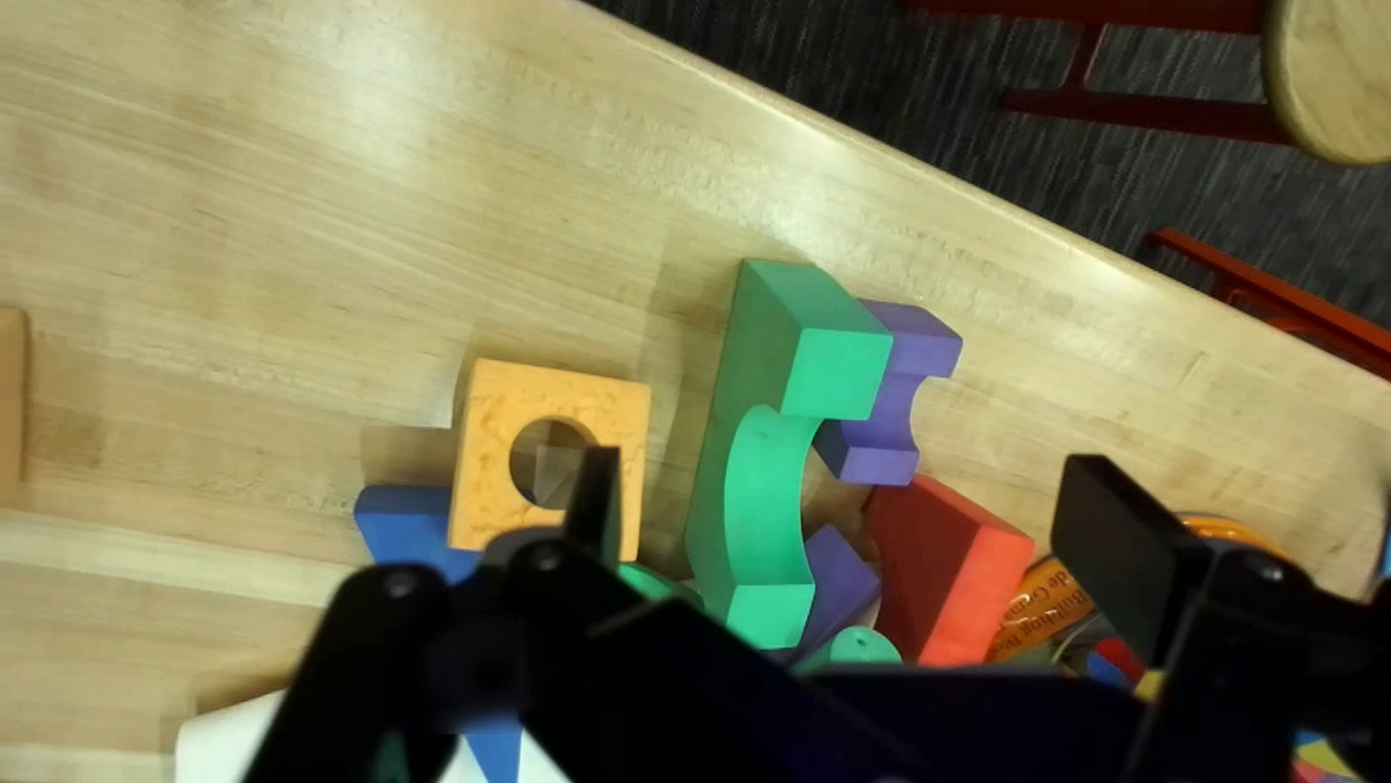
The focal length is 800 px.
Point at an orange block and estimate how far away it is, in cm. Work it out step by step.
Pixel: (953, 552)
Opposite edges: (879, 550), (1006, 610)
Span in the image = sqrt((1006 - 879)^2 + (610 - 550)^2) = 140 px
True span ≈ 6.4 cm
Depth = focal length * true span / span in the image = 800 * 6.4 / 140 = 36.6 cm
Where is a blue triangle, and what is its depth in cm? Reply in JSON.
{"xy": [398, 512], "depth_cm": 32.6}
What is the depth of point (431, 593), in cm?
10.3
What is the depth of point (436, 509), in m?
0.34
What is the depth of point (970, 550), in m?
0.35
